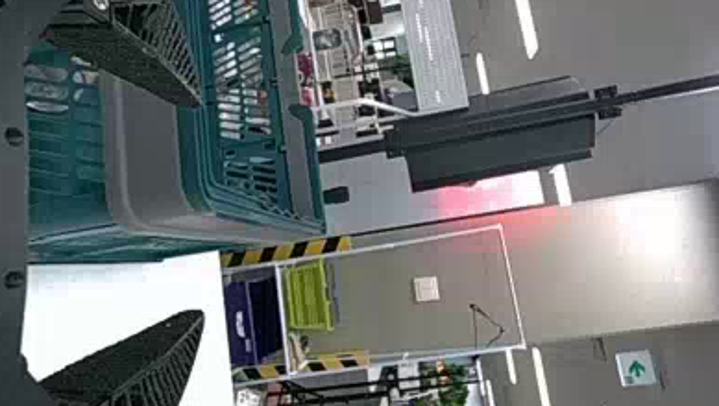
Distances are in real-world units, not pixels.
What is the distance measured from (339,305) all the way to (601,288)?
4.530 ft

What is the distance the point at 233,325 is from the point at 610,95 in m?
1.754

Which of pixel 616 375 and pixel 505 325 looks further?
pixel 616 375

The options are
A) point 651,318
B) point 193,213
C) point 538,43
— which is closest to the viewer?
point 193,213

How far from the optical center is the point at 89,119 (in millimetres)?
262

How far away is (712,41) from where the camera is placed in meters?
1.999

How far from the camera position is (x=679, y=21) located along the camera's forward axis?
2.200 m

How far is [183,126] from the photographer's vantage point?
0.235 meters

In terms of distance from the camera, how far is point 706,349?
218.9 cm

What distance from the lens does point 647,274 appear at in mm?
2008

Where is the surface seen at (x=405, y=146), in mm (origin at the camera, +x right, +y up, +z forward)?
(173, 212, 1512)

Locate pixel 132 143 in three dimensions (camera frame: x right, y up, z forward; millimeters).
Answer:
(-134, 35, 236)

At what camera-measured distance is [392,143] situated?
1519 millimetres

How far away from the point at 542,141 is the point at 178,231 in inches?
59.16

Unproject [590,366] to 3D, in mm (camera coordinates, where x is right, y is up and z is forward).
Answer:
(1826, -1295, 3123)

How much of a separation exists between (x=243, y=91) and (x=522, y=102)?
125.2cm

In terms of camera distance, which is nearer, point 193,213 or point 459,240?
point 193,213

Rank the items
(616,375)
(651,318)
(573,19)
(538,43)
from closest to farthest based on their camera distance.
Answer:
(651,318), (616,375), (573,19), (538,43)

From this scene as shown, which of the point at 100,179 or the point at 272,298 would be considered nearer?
the point at 100,179

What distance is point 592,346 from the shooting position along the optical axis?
3095 millimetres

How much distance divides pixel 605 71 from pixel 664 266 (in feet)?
5.279

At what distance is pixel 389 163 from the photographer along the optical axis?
2364 mm

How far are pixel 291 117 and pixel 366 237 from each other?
1778 millimetres
